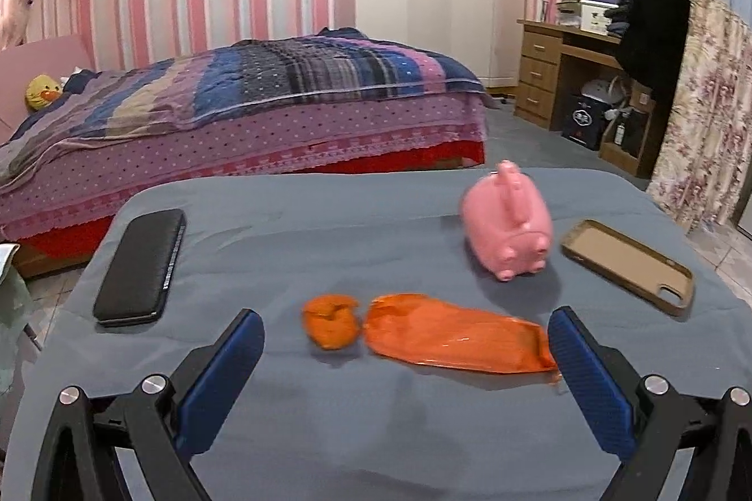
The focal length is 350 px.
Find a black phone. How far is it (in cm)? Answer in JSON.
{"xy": [142, 265], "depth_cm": 26.4}
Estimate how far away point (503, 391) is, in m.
0.202
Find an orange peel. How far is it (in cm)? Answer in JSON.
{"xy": [331, 322], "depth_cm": 22.9}
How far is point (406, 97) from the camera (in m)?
1.130
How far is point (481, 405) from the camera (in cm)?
19.4
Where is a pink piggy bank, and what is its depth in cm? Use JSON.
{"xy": [509, 223], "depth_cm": 26.5}
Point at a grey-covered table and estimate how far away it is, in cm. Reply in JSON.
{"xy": [348, 449], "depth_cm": 16.9}
